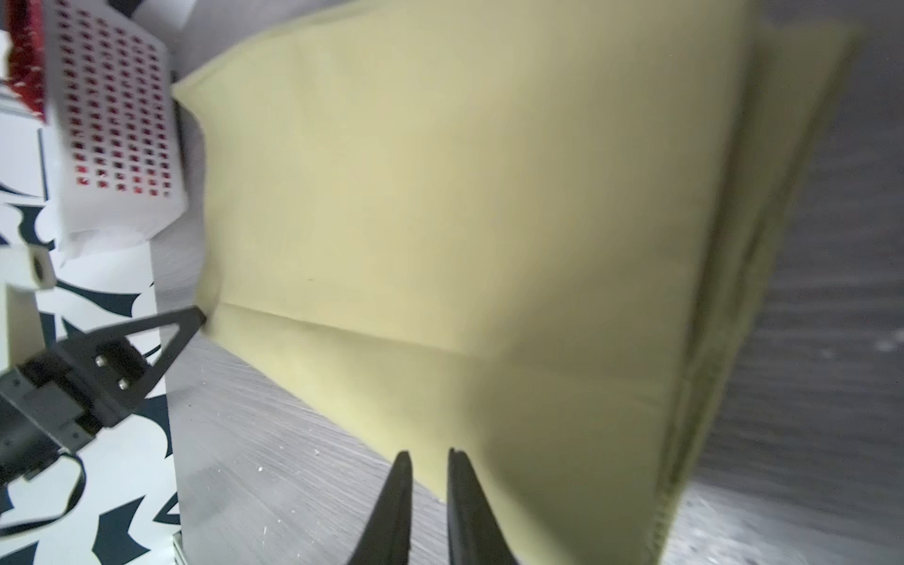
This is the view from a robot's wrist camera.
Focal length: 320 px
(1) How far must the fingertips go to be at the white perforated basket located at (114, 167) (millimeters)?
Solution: 429 mm
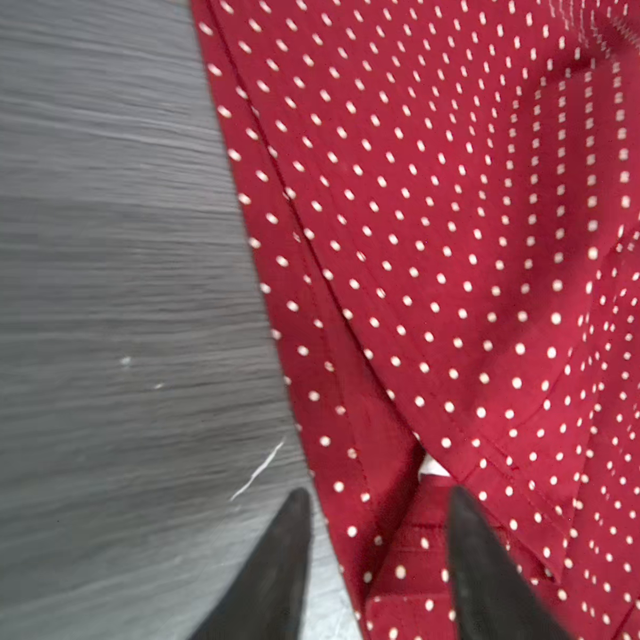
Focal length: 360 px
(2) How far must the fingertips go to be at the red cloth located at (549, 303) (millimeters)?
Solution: 110 mm
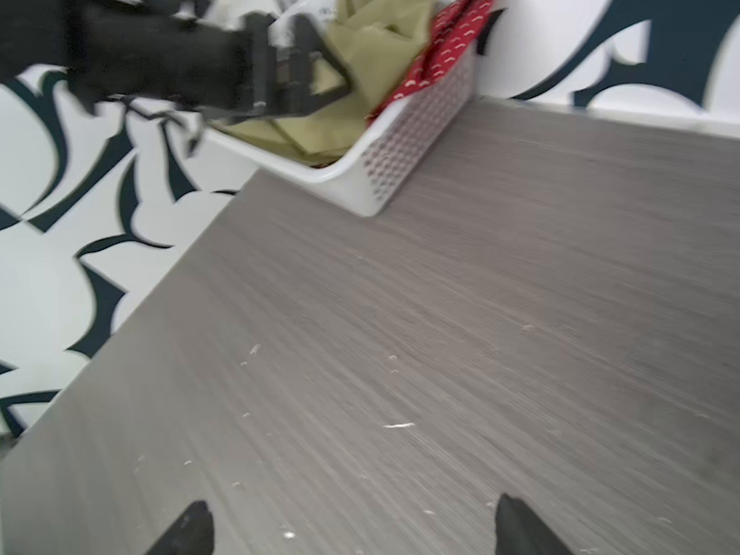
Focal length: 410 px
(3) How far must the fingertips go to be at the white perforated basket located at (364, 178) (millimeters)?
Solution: 334 mm
